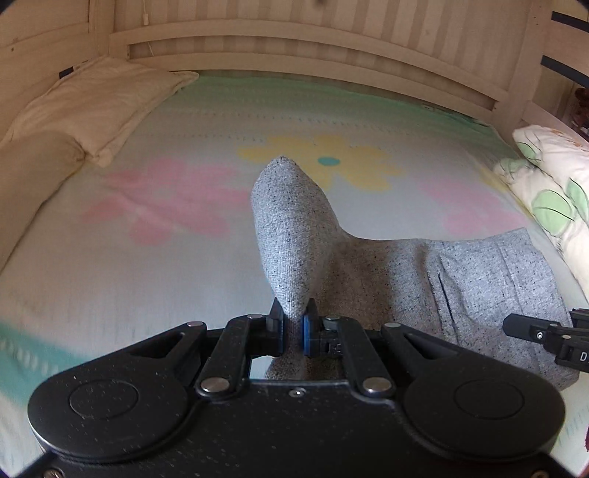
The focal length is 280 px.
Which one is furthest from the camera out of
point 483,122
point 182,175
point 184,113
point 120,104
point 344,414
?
point 483,122

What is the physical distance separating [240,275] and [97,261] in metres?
0.187

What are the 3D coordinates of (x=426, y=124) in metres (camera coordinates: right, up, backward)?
(0.427, 0.416, -0.828)

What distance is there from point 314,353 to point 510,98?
4.925 feet

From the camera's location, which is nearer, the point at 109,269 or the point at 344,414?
the point at 344,414

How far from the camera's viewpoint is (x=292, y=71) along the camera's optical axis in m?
0.886

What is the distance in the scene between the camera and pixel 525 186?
0.533 meters

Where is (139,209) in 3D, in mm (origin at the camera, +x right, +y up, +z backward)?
(-236, 51, -350)

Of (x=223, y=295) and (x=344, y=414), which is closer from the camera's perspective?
(x=344, y=414)

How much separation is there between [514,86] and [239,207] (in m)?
1.428

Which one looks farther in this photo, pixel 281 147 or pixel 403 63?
pixel 403 63

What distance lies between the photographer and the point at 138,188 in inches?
15.08

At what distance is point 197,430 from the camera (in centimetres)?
4.6

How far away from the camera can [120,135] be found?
0.489m

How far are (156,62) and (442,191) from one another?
42.02 inches

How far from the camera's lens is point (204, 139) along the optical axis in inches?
20.53

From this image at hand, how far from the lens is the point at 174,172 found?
426 millimetres

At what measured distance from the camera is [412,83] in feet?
3.036

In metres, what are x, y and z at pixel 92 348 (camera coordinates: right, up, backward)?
(-0.205, -0.100, -0.198)

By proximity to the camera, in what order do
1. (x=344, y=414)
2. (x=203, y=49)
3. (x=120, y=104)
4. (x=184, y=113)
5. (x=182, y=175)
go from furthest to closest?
(x=203, y=49)
(x=184, y=113)
(x=120, y=104)
(x=182, y=175)
(x=344, y=414)

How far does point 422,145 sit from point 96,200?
0.765 meters

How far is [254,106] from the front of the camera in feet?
2.284

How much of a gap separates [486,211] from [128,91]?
952 mm
